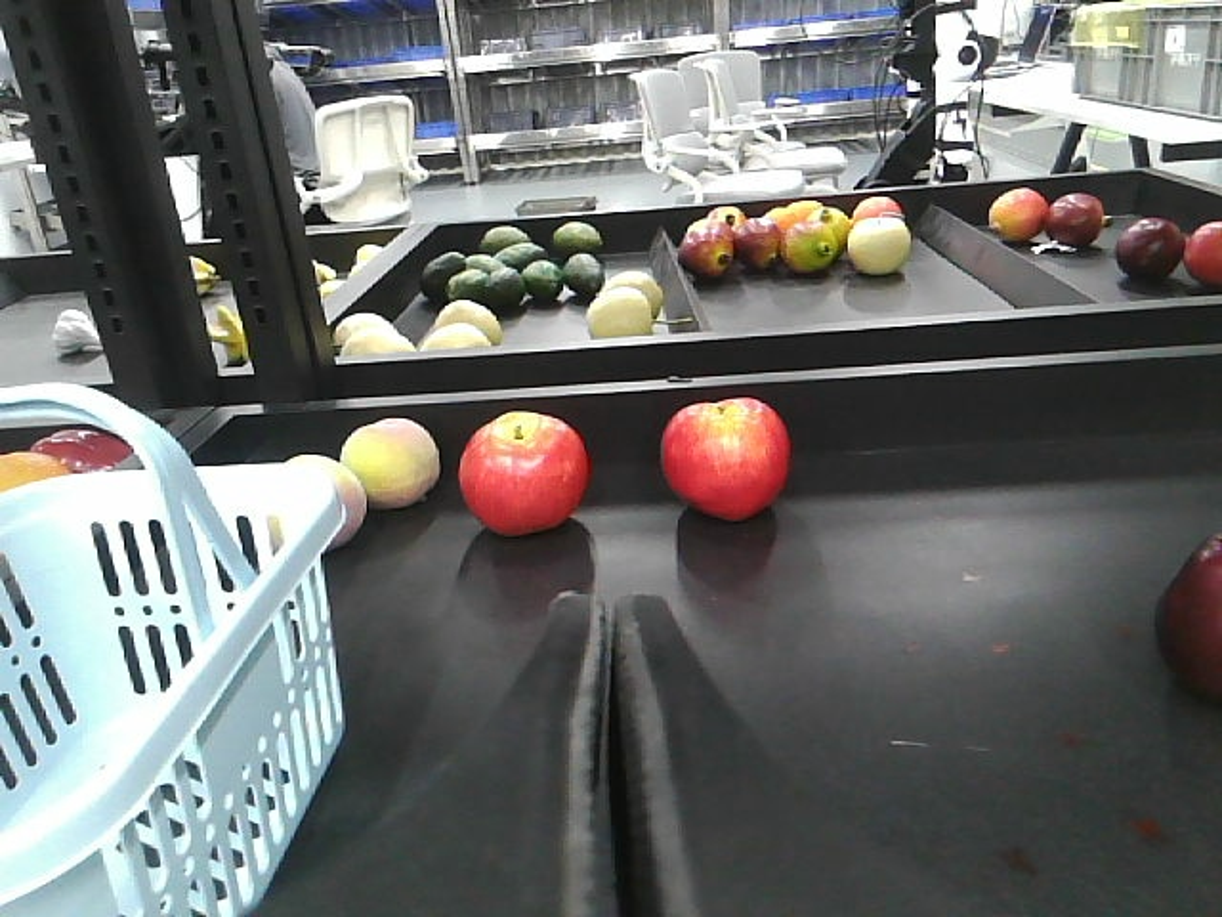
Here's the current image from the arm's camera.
Input: hey which is further back, the apple @ <524, 467> or the basket @ <172, 721>
Output: The apple
Input: Planning a pinch grasp: is the apple @ <524, 467> narrower than the 5 centimeters finger gap?
Output: No
